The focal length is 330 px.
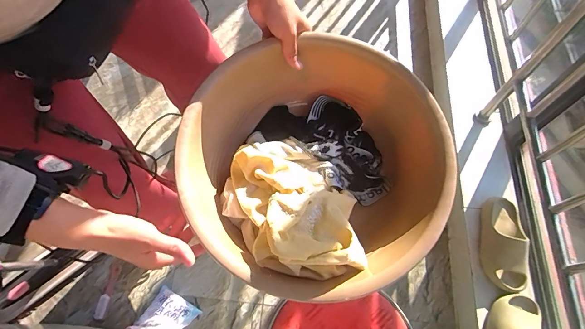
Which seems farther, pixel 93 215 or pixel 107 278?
pixel 107 278

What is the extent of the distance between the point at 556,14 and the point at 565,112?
1.072 ft

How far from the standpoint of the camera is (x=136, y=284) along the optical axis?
1.070m

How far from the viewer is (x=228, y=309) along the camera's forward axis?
3.364 ft

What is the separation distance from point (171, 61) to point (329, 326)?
1.978 feet

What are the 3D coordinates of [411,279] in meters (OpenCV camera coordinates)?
(0.374, 0.360, 1.035)

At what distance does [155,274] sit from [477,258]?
986 millimetres

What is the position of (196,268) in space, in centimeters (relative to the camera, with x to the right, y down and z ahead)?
(-31.3, 34.0, 107.5)

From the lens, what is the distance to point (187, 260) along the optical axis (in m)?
0.365

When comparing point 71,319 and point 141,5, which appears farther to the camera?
point 71,319

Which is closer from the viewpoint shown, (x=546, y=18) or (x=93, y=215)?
(x=93, y=215)

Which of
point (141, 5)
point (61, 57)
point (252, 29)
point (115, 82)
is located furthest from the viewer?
point (252, 29)

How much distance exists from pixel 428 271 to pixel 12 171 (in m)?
1.075

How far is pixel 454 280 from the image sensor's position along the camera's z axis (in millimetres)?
1004

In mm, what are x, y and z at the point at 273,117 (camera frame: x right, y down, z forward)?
(-32, -80, 560)

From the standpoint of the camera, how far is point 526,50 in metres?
1.285

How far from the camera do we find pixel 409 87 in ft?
1.543

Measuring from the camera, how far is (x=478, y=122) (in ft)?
3.833

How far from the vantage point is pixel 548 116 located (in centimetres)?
120.9

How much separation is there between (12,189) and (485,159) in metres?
1.235

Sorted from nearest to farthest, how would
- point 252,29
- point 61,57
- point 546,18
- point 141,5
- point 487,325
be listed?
point 61,57 → point 141,5 → point 487,325 → point 546,18 → point 252,29

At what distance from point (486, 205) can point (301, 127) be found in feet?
2.468

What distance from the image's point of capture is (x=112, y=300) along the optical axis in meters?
1.039
